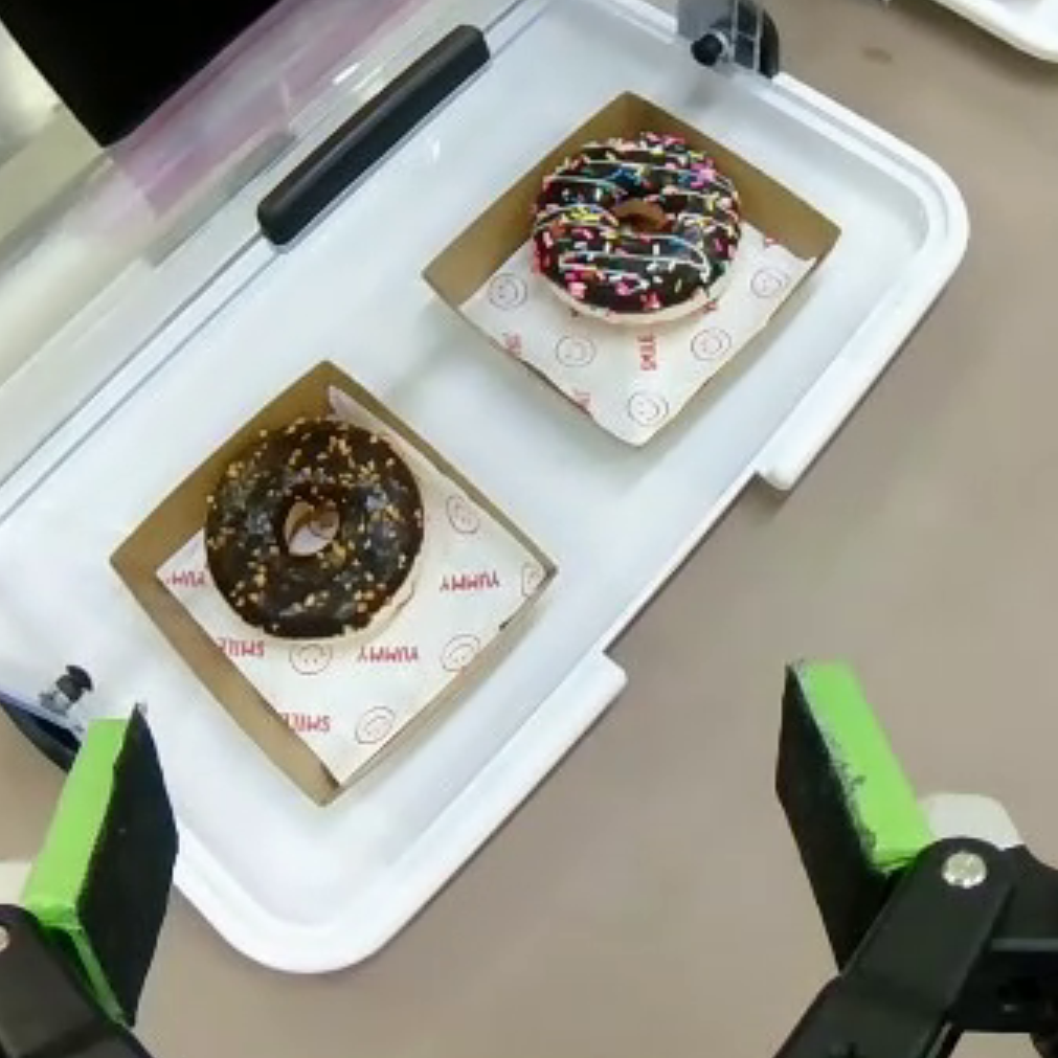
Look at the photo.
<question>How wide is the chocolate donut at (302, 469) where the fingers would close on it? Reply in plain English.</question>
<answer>The chocolate donut at (302, 469) has a width of 9.2 cm.</answer>
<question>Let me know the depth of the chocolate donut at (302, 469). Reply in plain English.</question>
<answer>The chocolate donut at (302, 469) is at a depth of 46.7 cm.</answer>
